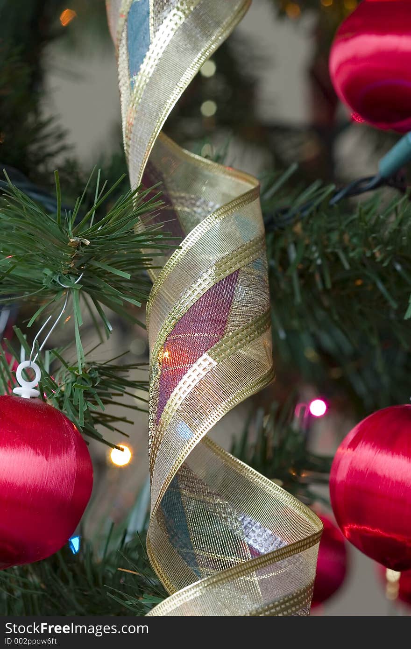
### What's the distance from my viewpoint to the red ornament ball seen at column 329, row 562? [inches]
The depth is 26.9 inches.

